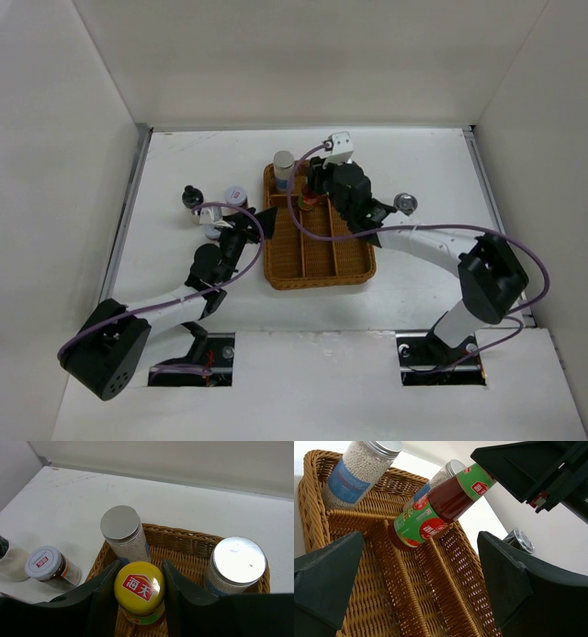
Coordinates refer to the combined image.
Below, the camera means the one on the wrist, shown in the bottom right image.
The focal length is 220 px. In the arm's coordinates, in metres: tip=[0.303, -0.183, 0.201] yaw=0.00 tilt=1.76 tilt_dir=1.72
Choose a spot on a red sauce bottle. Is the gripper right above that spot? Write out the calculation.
Red sauce bottle: at (441, 509)
Going straight down, the gripper lands at: (319, 634)
Error right in the picture ≈ 0.046 m
Error up in the picture ≈ 0.096 m
Picture right, in the arm's axes = (cos(yaw), sin(yaw)) = (cos(0.00), sin(0.00)) = (1.000, 0.000)
Picture up, in the arm's axes = (-sin(yaw), cos(yaw)) = (0.000, 1.000)
Move = error right × picture right + error up × picture up = 0.046 × (1.000, 0.000) + 0.096 × (0.000, 1.000) = (0.046, 0.096) m
New position = tip + move = (0.303, -0.183) + (0.046, 0.096) = (0.349, -0.087) m
Distance to move = √(0.046² + 0.096²) = 0.106 m
Lined up (within 0.02 m)? 0.106 ≥ 0.02, so no
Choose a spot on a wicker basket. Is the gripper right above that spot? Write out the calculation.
Wicker basket: at (314, 497)
Going straight down, the gripper lands at: (319, 634)
Error right in the picture ≈ -0.079 m
Error up in the picture ≈ 0.120 m
Picture right, in the arm's axes = (cos(yaw), sin(yaw)) = (cos(0.00), sin(0.00)) = (1.000, 0.000)
Picture up, in the arm's axes = (-sin(yaw), cos(yaw)) = (0.000, 1.000)
Move = error right × picture right + error up × picture up = -0.079 × (1.000, 0.000) + 0.120 × (0.000, 1.000) = (-0.079, 0.120) m
New position = tip + move = (0.303, -0.183) + (-0.079, 0.120) = (0.224, -0.063) m
Distance to move = √((-0.079)² + 0.120²) = 0.144 m
Lined up (within 0.02 m)? 0.144 ≥ 0.02, so no
